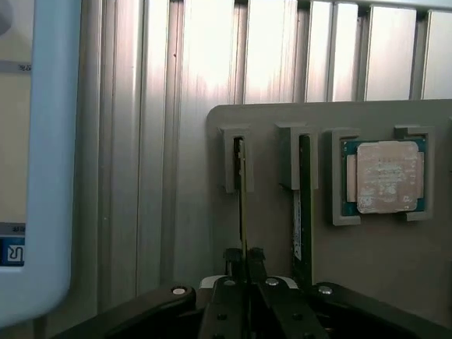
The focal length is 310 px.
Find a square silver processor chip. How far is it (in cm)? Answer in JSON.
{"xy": [389, 183], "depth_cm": 18.3}
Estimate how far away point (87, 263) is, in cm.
19.3
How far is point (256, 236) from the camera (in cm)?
19.1
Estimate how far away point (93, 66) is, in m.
0.186
